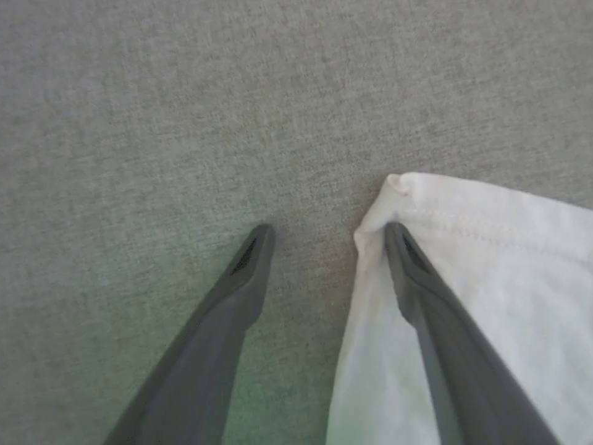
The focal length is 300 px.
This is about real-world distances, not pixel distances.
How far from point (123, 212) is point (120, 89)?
0.149 ft

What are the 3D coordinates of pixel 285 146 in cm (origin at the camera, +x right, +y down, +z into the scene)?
(-0.4, -2.9, 11.4)

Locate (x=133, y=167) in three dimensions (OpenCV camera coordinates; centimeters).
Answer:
(-6.1, -2.1, 11.5)

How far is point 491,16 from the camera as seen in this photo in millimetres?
109

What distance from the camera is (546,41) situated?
109 mm

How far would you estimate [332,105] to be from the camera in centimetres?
11.2

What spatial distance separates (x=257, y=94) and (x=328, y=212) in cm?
5.2

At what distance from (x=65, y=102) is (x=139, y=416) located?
4.46 inches

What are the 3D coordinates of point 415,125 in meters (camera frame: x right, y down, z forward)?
(0.046, -0.038, 0.113)

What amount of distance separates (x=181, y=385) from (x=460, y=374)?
5.5 centimetres

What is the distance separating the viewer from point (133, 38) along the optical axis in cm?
11.0

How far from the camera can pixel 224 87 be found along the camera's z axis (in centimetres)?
11.2

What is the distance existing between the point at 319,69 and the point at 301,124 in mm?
22

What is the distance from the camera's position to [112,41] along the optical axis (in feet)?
0.361

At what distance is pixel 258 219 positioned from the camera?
116mm

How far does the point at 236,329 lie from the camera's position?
2.98 inches

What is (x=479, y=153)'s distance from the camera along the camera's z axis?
4.50 inches

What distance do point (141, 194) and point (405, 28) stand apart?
119 millimetres
